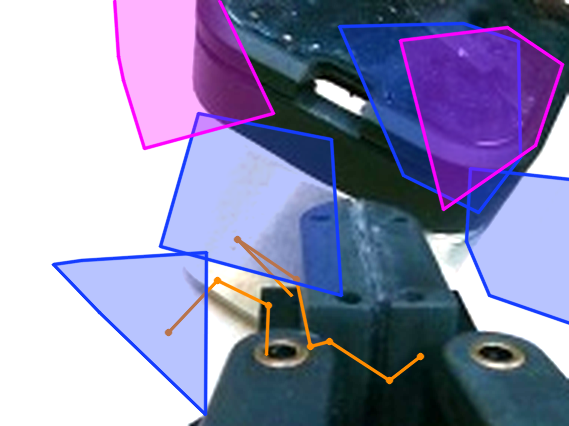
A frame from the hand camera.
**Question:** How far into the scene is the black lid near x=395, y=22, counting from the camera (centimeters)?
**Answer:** Approx. 13.4 centimetres.

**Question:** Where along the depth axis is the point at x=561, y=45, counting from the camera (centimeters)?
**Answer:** Approx. 14.2 centimetres.

